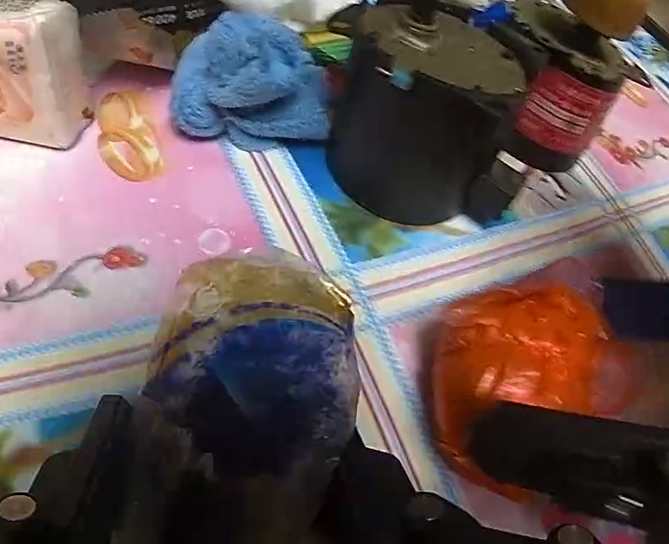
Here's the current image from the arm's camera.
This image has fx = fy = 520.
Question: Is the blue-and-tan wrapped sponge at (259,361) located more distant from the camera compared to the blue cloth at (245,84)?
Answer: No

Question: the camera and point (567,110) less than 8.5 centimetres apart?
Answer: No

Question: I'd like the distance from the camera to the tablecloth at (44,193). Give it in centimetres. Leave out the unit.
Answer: 15.3

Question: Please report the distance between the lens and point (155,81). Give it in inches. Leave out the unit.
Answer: 7.7

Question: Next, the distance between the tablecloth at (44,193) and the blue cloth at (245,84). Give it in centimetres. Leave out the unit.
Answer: 7.7

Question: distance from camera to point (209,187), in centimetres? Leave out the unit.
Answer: 16.8

